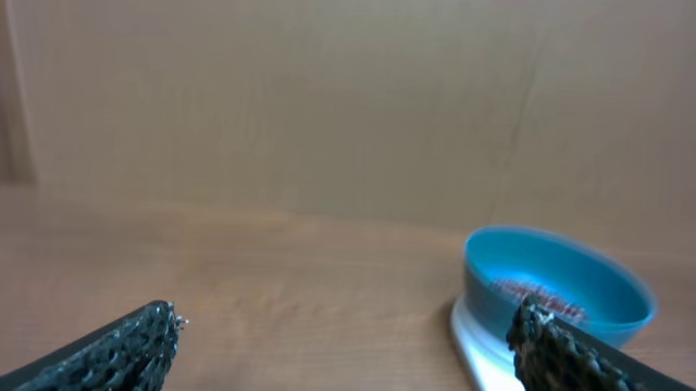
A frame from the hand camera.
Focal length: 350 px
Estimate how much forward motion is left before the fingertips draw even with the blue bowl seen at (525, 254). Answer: Roughly 11.2 in
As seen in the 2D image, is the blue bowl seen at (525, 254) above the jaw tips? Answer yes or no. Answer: Yes
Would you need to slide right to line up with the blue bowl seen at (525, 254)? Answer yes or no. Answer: Yes
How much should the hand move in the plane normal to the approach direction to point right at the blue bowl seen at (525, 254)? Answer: Right 8.5 in / down 7.1 in
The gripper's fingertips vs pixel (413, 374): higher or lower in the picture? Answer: Higher
